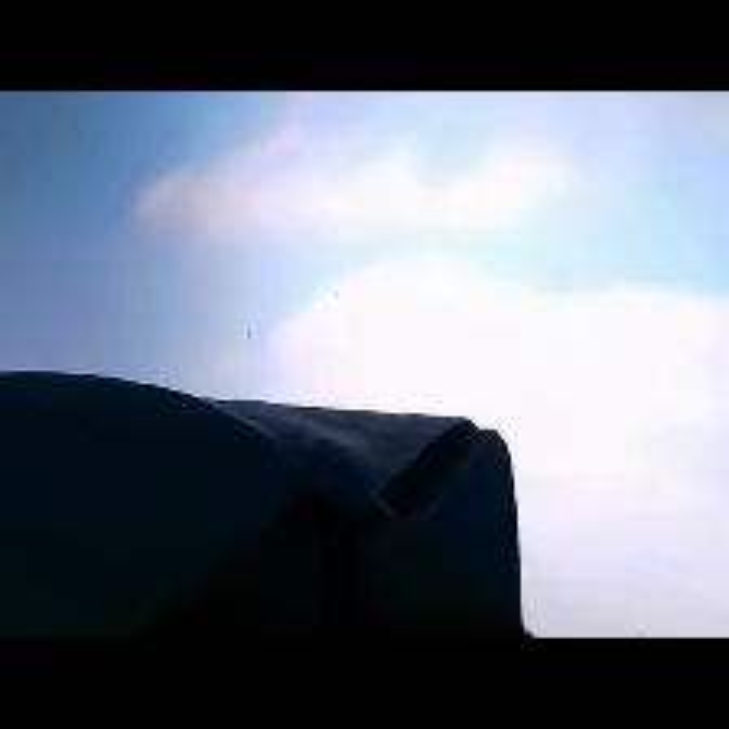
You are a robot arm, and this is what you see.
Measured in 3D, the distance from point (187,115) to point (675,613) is 273 mm.
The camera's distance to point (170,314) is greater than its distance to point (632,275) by 56 mm.
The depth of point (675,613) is 271 mm.
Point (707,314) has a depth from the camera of 259 mm.
